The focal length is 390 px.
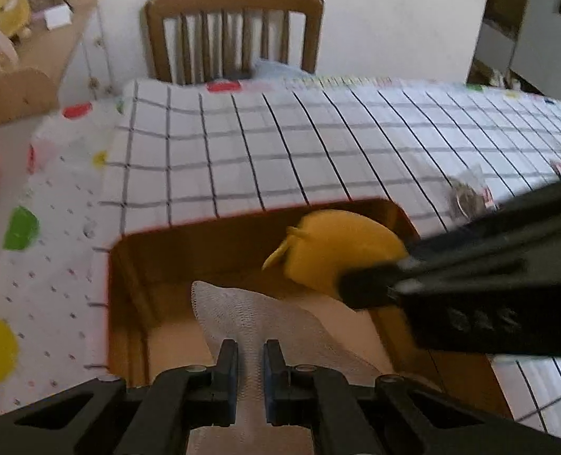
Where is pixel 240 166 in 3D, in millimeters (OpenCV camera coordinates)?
(-36, -56, 357)

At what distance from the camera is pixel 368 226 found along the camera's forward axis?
17.9 cm

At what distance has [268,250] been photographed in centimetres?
25.9

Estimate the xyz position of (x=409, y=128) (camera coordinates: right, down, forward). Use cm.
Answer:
(14.9, -11.5, 43.0)

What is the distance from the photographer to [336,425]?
7.1 cm

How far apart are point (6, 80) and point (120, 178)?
0.264 m

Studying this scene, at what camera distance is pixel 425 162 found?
0.386 metres

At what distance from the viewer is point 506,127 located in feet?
1.534

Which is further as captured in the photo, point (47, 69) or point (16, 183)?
point (47, 69)

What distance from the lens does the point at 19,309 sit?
9.38 inches

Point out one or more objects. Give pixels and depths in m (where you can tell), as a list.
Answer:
- yellow toy (332, 250): 0.173 m
- open gold-lined red tin box (127, 273): 0.223 m
- wooden chair (235, 34): 0.978 m
- white mesh cloth (253, 318)

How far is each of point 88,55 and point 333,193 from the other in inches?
25.51

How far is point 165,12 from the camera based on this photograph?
0.859m

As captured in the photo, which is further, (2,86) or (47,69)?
(47,69)

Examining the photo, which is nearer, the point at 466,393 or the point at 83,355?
the point at 466,393

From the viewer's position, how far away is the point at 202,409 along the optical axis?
89 millimetres

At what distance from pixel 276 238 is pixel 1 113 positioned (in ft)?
1.400

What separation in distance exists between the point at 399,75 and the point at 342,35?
0.277 metres
